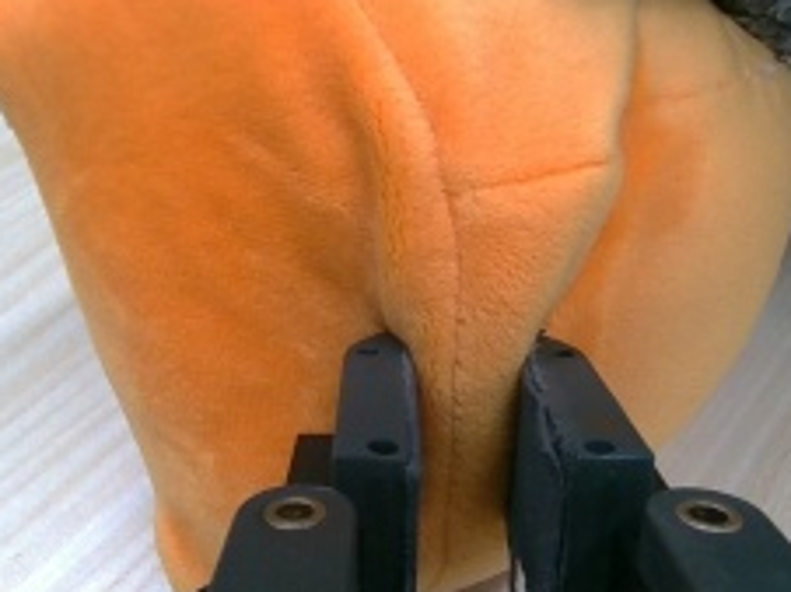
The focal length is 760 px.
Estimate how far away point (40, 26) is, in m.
0.101
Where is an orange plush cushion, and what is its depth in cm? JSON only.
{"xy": [442, 141], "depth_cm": 10.2}
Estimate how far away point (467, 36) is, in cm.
10.3
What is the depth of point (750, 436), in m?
0.165
